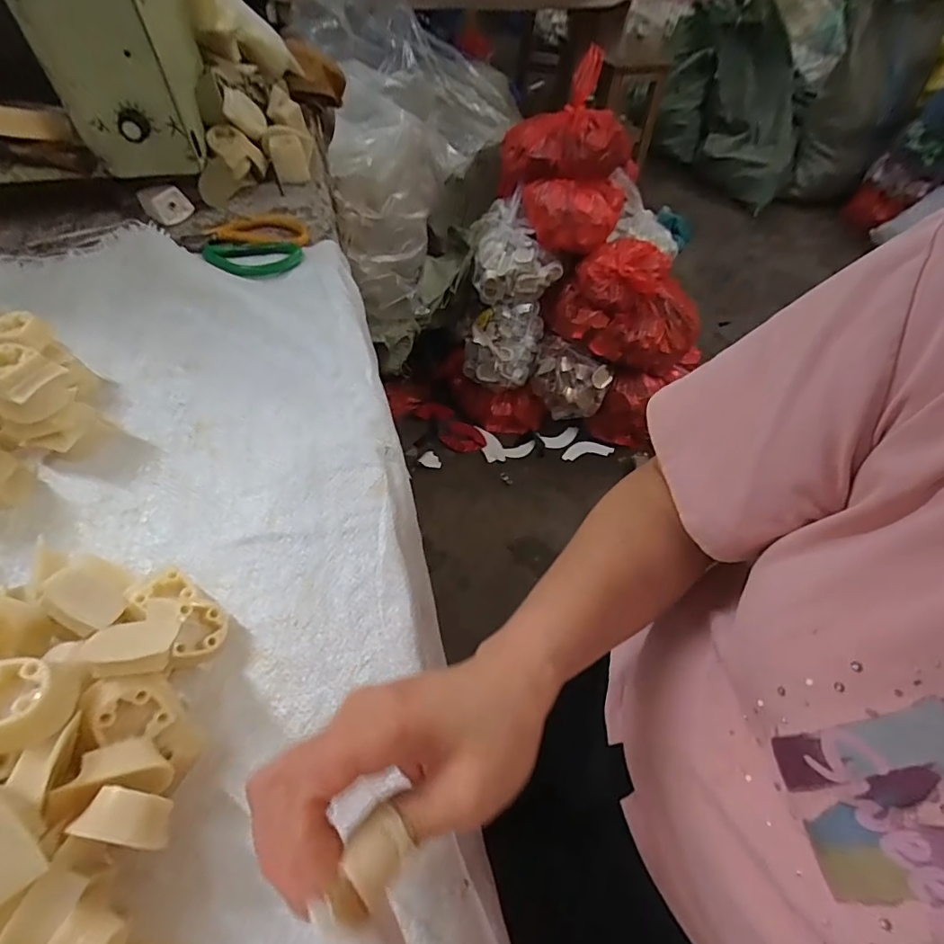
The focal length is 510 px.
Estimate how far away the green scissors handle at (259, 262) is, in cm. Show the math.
Edges: (202, 256), (304, 256)
Real size ≈ 10.5 cm
Apparent size = 304 - 202 = 102 px
Depth = focal length * real size / apparent size = 510 * 10.5 / 102 = 52.5 cm
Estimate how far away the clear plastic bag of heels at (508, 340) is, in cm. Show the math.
Edges: (503, 304), (503, 389)
Real size ≈ 20.4 cm
Apparent size = 389 - 304 = 85 px
Depth = focal length * real size / apparent size = 510 * 20.4 / 85 = 122.4 cm
